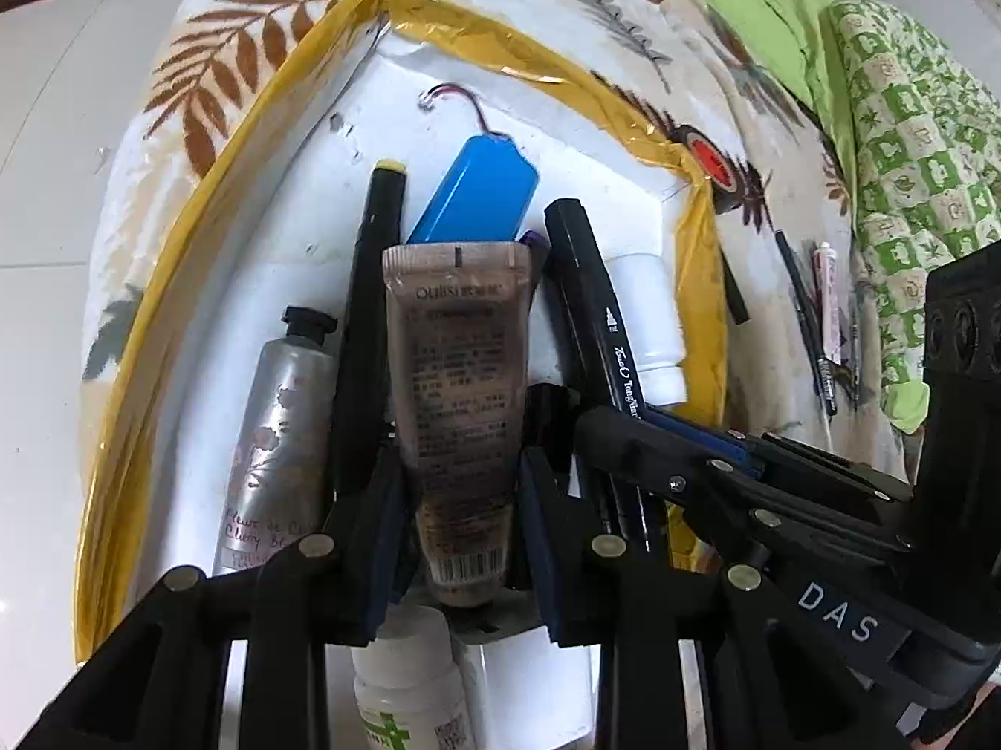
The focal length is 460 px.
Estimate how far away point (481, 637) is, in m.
0.118
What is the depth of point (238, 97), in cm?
16.3
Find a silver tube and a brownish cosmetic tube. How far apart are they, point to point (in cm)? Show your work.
Silver tube: at (276, 430), depth ≈ 12.0 cm
Brownish cosmetic tube: at (461, 387), depth ≈ 10.3 cm
Gap across the image ≈ 5.4 cm
Depth gap = 12.0 - 10.3 = 1.7 cm
Total distance = sqrt(gap across the image^2 + depth gap^2) = sqrt(5.4^2 + 1.7^2) = 5.7 cm
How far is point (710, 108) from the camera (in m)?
0.284
